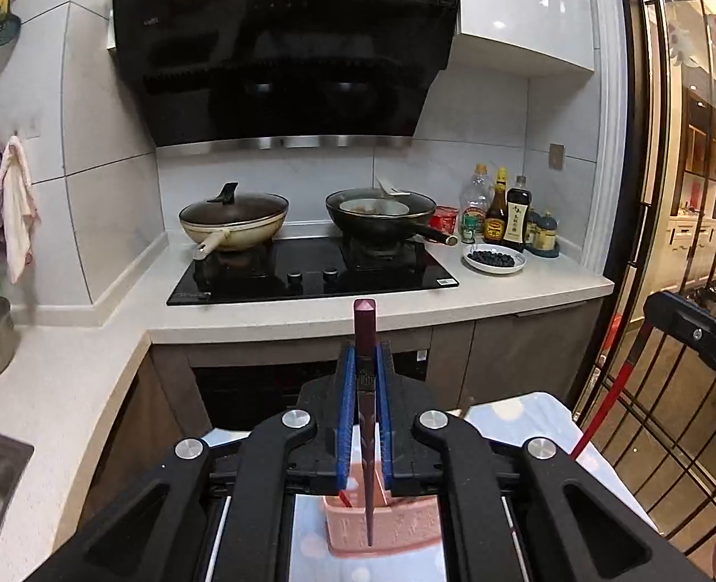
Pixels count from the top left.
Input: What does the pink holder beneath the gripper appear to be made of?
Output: Pink plastic
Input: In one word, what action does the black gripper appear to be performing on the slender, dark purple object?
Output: Grasping
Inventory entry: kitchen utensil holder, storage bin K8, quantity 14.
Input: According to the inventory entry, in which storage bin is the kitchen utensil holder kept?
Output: The kitchen utensil holder is kept in storage bin K8.
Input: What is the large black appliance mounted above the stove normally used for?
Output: Extracting cooking smoke and fumes
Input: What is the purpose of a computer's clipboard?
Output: A clipboard temporarily stores copied or cut data so that it can be pasted elsewhere.
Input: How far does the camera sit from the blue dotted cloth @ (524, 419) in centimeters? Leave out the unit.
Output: 55.0
